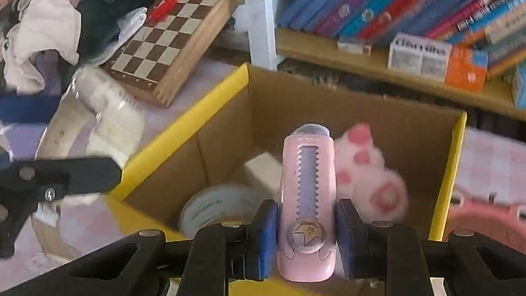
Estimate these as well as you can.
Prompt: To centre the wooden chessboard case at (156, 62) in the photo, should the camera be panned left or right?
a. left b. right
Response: a.

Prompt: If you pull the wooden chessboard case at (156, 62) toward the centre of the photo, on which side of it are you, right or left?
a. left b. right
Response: b.

